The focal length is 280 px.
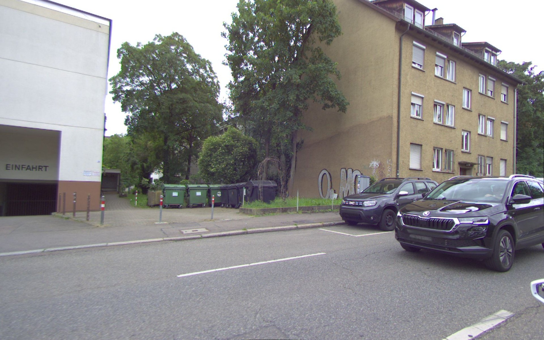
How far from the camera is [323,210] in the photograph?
482 inches

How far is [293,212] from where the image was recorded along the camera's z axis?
11.7 m

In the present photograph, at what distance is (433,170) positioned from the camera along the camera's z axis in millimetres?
17361

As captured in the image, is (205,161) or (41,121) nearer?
(41,121)

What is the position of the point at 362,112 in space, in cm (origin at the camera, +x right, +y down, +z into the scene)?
(535, -350, 1692)

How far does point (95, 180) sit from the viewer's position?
15.0 meters

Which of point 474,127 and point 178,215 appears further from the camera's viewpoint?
point 474,127

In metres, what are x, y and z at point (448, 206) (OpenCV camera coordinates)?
(3.23, 0.62, 5.18)

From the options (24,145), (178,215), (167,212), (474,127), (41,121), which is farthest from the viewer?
(474,127)

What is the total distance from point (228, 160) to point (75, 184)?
1052 centimetres

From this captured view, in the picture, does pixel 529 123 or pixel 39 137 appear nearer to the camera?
pixel 39 137

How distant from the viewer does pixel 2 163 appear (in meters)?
15.7

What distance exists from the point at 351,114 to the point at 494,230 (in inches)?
546

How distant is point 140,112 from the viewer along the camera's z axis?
1079 inches

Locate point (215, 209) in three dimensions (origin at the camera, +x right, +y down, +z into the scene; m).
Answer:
(-2.89, 1.80, 13.82)

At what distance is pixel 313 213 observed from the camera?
11.9 metres

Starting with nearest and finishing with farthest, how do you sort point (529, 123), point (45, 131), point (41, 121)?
point (41, 121)
point (45, 131)
point (529, 123)

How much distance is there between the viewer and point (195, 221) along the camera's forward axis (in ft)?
30.3

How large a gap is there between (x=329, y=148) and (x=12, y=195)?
21427mm

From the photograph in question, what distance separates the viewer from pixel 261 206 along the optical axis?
11.5 meters

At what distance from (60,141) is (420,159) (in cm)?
2199

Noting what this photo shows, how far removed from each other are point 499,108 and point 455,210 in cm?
2270

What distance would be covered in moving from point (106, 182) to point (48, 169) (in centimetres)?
2353
